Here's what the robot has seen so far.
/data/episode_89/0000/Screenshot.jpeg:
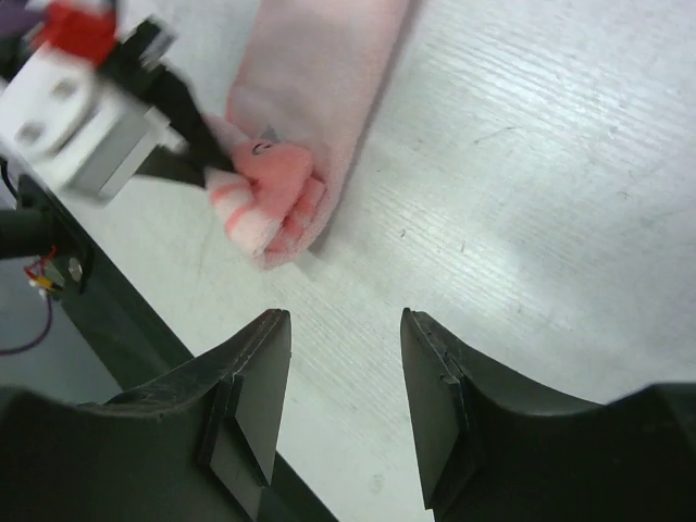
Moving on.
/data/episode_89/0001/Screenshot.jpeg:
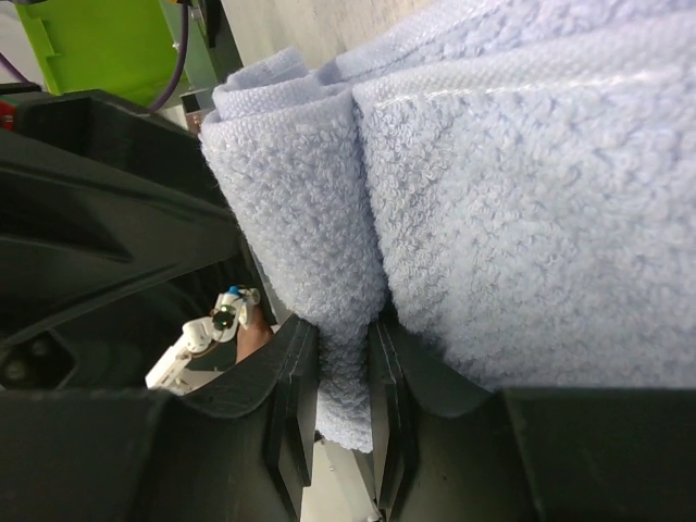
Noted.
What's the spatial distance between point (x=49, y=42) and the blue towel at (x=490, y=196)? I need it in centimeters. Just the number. 112.4
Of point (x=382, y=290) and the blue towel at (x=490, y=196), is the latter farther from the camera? no
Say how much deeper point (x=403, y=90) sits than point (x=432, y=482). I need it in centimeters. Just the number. 2.8
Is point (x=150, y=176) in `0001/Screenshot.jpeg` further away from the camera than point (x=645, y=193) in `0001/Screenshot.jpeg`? yes
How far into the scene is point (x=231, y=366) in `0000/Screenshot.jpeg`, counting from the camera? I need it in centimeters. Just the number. 9.1
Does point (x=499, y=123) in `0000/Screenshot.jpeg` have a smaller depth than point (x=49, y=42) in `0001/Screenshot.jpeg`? yes
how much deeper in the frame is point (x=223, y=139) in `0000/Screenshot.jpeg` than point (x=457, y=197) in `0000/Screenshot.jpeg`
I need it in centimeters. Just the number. 5.3
